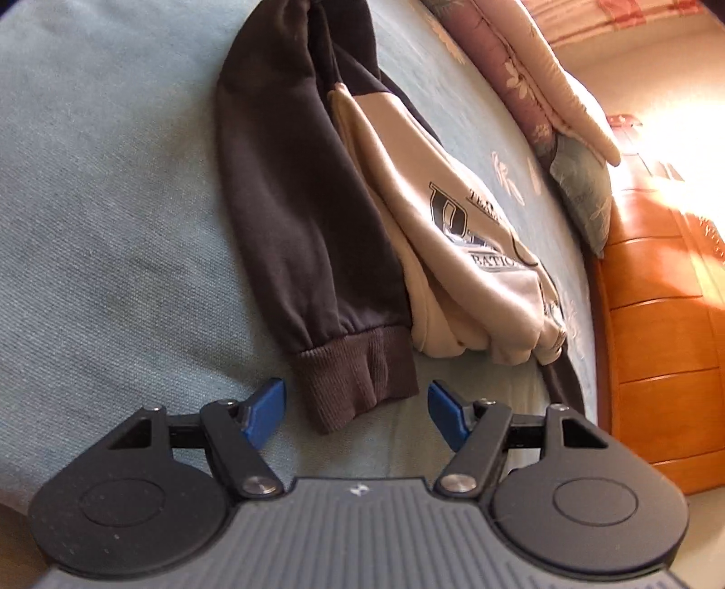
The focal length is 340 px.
Estimate the camera's range to the spot at pixel (302, 461). Report lengths in millimeters.
=> 157
Can you tell how much farther the camera is from the spot at pixel (242, 444) than from the spot at pixel (551, 550) in millimeters?
=> 37
Estimate depth: the spot at pixel (153, 115). Report lengths in millimeters.
=> 128
Tell me which of the spot at pixel (417, 28) and the spot at pixel (279, 32) is more distant from the lens.
=> spot at pixel (417, 28)
please estimate depth for the spot at pixel (177, 297)
Report lengths in millimeters.
=> 130
The spot at pixel (417, 28) to the spot at pixel (242, 444), how far in millimeters?
=> 665
distance the spot at pixel (177, 297) and the spot at pixel (153, 115)
Report lengths in millimeters.
=> 98
